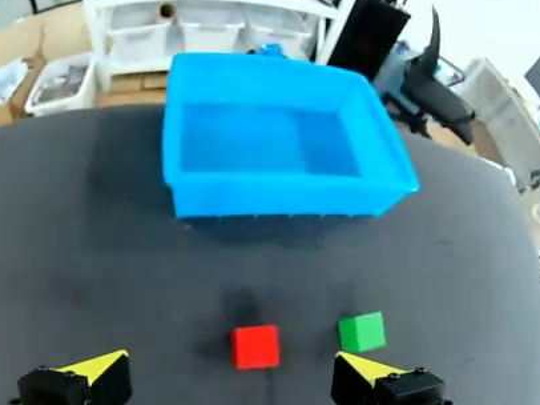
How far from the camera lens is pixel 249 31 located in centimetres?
119.1

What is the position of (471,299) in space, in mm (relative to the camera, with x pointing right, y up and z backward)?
(285, -114, -298)

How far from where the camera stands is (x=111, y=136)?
0.894 feet

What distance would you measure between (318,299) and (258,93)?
237mm

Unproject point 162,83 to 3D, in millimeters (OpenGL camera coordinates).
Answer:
(-523, 640, -1293)

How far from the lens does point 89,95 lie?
3.644 ft

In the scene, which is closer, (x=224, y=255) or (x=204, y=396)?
(x=204, y=396)

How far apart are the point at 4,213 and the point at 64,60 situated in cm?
143.3

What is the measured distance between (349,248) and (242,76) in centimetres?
21.7

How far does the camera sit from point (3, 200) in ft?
0.66

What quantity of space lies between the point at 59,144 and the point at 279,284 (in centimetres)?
28.8

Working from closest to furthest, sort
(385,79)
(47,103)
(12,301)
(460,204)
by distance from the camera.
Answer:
1. (12,301)
2. (460,204)
3. (47,103)
4. (385,79)

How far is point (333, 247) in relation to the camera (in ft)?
0.89

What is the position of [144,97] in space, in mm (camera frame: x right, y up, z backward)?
(-620, 568, -1284)

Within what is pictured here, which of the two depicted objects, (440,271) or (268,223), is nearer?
(268,223)

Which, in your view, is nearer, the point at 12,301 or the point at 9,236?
the point at 12,301

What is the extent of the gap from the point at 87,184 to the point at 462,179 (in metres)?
0.55

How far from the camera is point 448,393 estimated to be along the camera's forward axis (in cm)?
22.7

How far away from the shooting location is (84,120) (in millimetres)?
276

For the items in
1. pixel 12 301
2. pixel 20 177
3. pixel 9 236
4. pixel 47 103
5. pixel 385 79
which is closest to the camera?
pixel 12 301

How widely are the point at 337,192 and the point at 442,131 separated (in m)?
2.17

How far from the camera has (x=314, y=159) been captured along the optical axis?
12.54 inches

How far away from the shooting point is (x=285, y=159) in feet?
1.01
